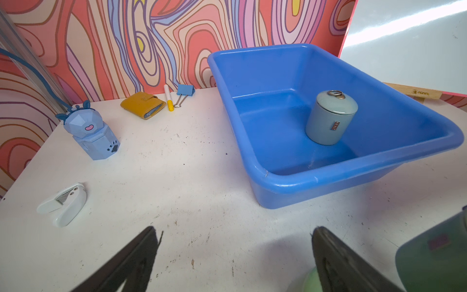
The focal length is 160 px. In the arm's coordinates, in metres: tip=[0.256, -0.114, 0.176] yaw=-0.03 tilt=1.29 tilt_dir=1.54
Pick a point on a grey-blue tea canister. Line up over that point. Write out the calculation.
Grey-blue tea canister: at (331, 118)
Going straight down, the gripper lands at: (233, 287)
Error right in the image: about 0.192 m
Error up in the image: about 0.235 m
Image right, in the arm's axes = (cos(yaw), sin(yaw)) = (cos(-0.03), sin(-0.03)) = (1.000, -0.030)
Image up, in the arm's axes = (-sin(yaw), cos(yaw)) = (0.030, 1.000)
Move = error right * image right + error up * image up = 0.192 * (1.000, -0.030) + 0.235 * (0.030, 1.000) = (0.199, 0.229) m
Target = tip + move = (0.256, -0.114) + (0.199, 0.229) = (0.455, 0.115) m
Length of the move = sqrt(0.199^2 + 0.229^2) = 0.303 m
Lined up already (within 0.02 m)? 0.303 >= 0.02, so no
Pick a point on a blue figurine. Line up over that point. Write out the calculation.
Blue figurine: at (90, 136)
Going straight down, the gripper lands at: (233, 287)
Error right in the image: about -0.279 m
Error up in the image: about 0.204 m
Image right, in the arm's axes = (cos(yaw), sin(yaw)) = (cos(-0.03), sin(-0.03)) = (1.000, -0.030)
Image up, in the arm's axes = (-sin(yaw), cos(yaw)) = (0.030, 1.000)
Move = error right * image right + error up * image up = -0.279 * (1.000, -0.030) + 0.204 * (0.030, 1.000) = (-0.273, 0.212) m
Target = tip + move = (0.256, -0.114) + (-0.273, 0.212) = (-0.017, 0.098) m
Length of the move = sqrt((-0.273)^2 + 0.212^2) = 0.346 m
Lined up already (within 0.02 m)? 0.346 >= 0.02, so no
